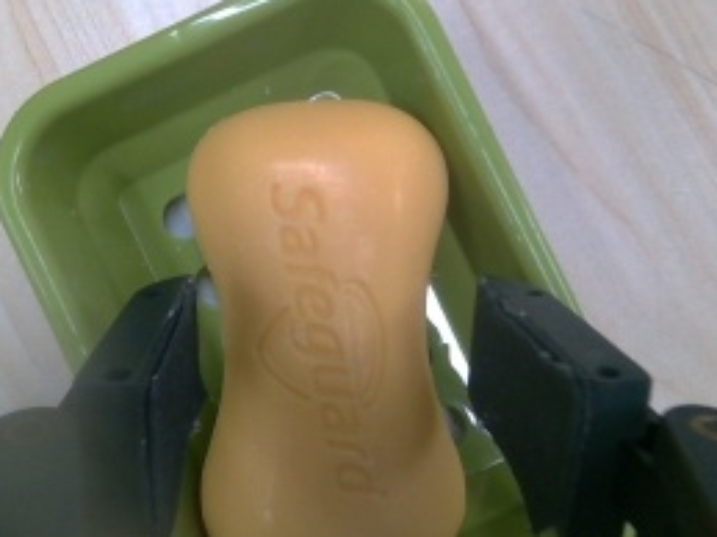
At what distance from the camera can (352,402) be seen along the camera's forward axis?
3.39 inches

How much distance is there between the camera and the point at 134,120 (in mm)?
123

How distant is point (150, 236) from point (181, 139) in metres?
0.023

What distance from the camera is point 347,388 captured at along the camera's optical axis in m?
0.086

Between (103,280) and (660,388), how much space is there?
13.3 cm

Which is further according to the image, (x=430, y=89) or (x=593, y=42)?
(x=593, y=42)

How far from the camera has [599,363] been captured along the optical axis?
7.6 cm

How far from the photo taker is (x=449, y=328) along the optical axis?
0.437ft

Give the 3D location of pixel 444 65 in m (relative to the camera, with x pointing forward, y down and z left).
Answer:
(0.120, -0.039, -0.016)

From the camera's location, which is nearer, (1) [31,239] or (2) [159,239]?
(1) [31,239]

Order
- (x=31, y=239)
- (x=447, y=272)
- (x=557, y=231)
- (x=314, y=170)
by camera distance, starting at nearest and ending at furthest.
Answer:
1. (x=314, y=170)
2. (x=31, y=239)
3. (x=447, y=272)
4. (x=557, y=231)

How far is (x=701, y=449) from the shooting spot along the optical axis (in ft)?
0.215

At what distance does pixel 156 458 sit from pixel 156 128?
0.270 ft

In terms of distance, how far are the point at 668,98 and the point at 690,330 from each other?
2.26 inches

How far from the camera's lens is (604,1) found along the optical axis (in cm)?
15.9

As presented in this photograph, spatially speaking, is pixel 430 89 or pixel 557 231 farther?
pixel 557 231

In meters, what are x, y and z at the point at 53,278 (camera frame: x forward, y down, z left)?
(0.106, 0.002, 0.057)

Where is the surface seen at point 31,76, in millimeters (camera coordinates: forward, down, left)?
(142, -48, 81)

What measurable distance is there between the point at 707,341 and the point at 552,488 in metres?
0.100

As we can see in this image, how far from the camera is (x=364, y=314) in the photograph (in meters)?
0.085

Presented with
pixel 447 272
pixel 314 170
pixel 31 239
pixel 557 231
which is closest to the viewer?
pixel 314 170

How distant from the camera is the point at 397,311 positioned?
3.43 inches

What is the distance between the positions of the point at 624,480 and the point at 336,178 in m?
0.051
